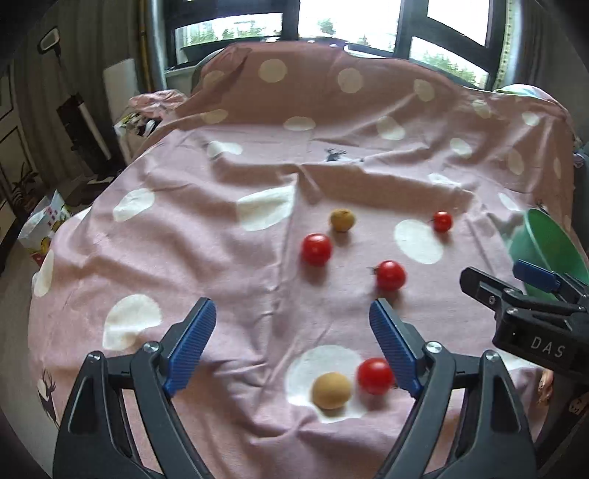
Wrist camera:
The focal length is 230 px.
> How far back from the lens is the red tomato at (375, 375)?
12.5 cm
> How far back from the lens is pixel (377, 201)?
27.6 cm
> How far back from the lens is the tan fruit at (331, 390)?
12.0 cm
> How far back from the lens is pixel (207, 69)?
42.2 cm
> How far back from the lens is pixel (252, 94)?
45.5 cm
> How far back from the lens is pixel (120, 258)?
19.2 cm
